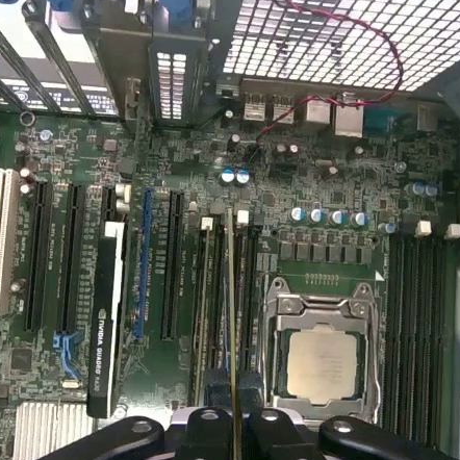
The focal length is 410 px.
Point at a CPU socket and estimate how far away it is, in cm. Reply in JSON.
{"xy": [323, 360], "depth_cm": 25.2}
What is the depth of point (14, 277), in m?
0.246
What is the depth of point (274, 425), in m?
0.110
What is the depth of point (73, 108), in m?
0.244
